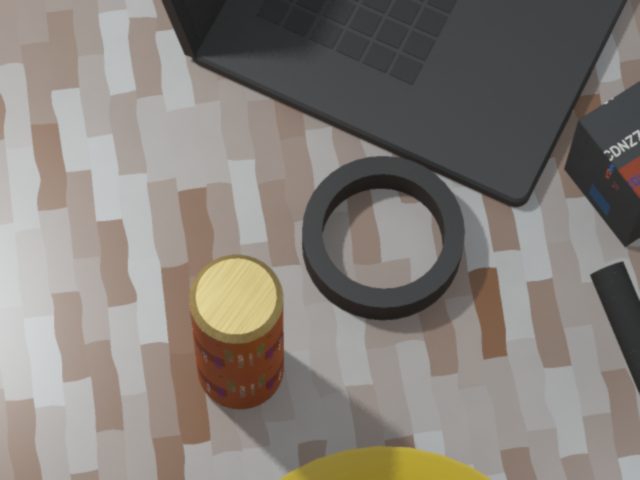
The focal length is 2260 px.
> What is the depth value of the can located at (238, 330)? (in m) Roughly is fine. Just the number.
1.3
> Estimate the distance between the camera and pixel (177, 100). (in m) Roughly is fine. Just the number.
1.5
> Camera-to-pixel (161, 364) range? (in m) Roughly is fine. Just the number.
1.4
> What depth does the camera see pixel (91, 407) at? (in m) Roughly is fine. Just the number.
1.4
> Measure how far pixel (571, 46) and pixel (529, 178) are from each other. (in m) Roughly is fine. Just the number.
0.1
> Can you tell if pixel (571, 46) is more than 0.9 m away from the camera? Answer yes or no.
yes
> How far off is pixel (131, 261) from whoever took this picture? (in m) Roughly is fine. Just the number.
1.4
> How far does pixel (476, 159) lie from the point of view of this shot? (in m) Roughly is fine. Just the number.
1.4
